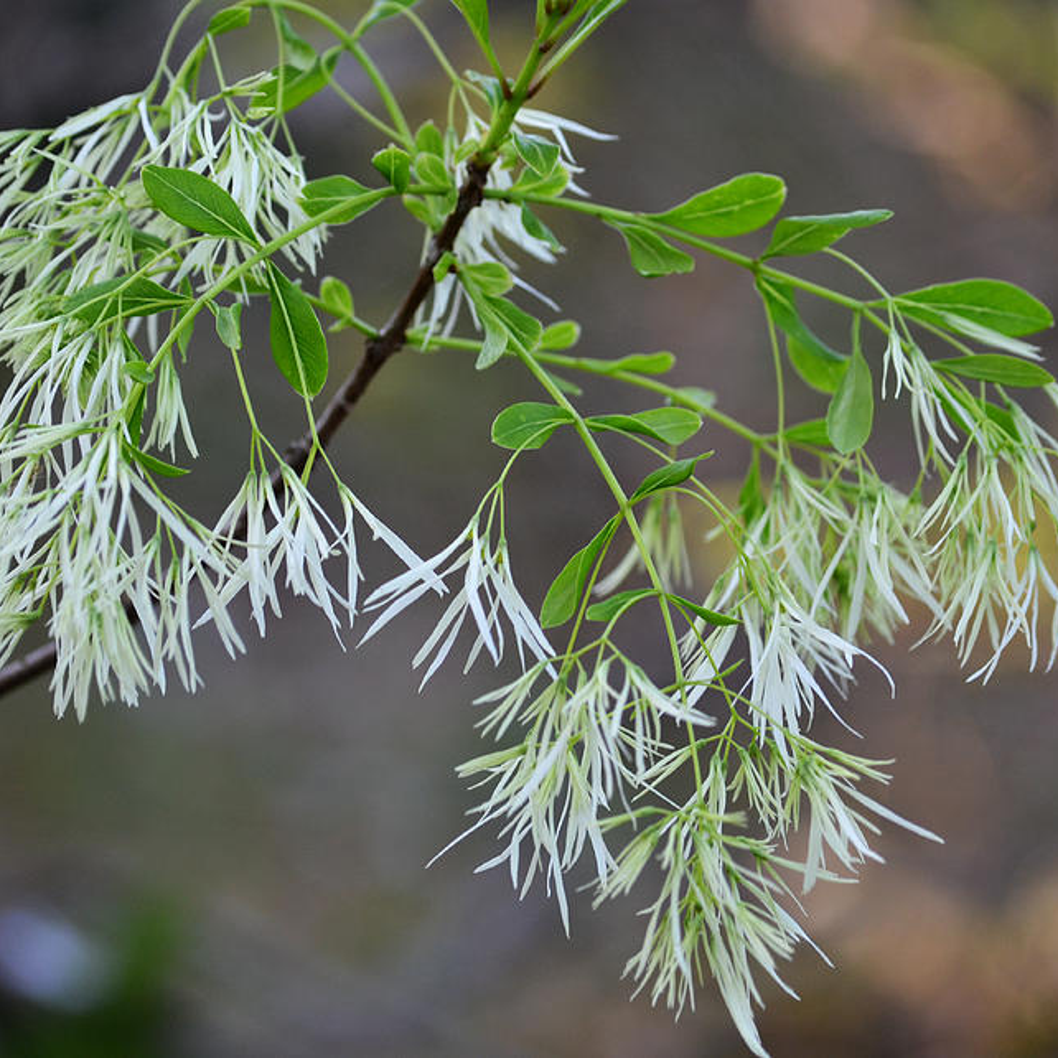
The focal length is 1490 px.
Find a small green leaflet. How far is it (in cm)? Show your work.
Location: (979, 305)
Opposite edges: (897, 297), (1050, 313)
Apparent size = √((1050 - 897)² + (313 - 297)²) = 154 px
Real size ≈ 3.0 cm
Depth = focal length · real size / apparent size = 1490 · 3.0 / 154 = 29.0 cm
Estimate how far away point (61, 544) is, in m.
0.246
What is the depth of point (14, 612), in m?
0.253
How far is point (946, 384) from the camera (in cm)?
29.0
